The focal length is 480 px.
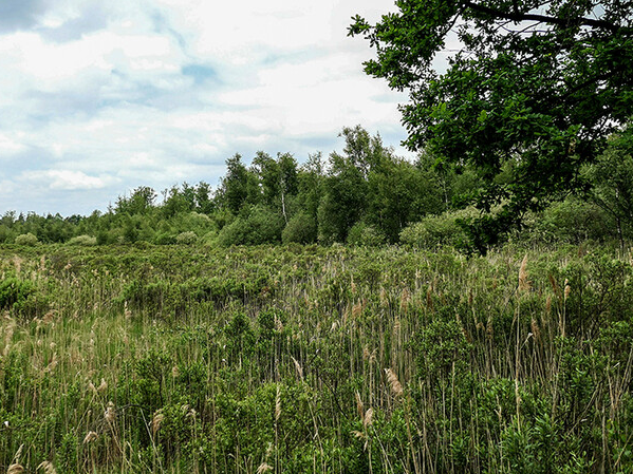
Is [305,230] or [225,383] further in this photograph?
[305,230]

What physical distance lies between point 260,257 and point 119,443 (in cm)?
1462

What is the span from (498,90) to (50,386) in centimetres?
561

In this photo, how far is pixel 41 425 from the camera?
3.50 metres

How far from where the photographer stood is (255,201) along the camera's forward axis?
5738 cm

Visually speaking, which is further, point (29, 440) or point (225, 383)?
point (225, 383)

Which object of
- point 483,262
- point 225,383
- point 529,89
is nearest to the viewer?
point 225,383

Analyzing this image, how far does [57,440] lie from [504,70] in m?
5.85

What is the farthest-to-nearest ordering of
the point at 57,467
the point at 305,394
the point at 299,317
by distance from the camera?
the point at 299,317 → the point at 305,394 → the point at 57,467

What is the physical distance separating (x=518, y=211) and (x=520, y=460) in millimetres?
4010

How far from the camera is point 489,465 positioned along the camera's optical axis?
9.55 ft

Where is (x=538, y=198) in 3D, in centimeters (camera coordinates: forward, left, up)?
(615, -277, 48)

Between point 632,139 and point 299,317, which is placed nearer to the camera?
point 632,139

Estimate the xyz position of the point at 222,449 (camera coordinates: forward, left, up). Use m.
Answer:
(3.22, 0.64, -1.43)

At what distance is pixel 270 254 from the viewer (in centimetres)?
1738

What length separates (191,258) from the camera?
56.1 ft

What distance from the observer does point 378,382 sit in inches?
176

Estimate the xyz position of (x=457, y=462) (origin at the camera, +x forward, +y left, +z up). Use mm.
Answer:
(3125, -892, -1447)

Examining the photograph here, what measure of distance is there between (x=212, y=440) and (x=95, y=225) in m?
70.6

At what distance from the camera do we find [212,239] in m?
48.8

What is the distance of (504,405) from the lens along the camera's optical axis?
326 centimetres

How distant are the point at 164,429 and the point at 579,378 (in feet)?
9.56

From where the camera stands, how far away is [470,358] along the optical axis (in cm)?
479
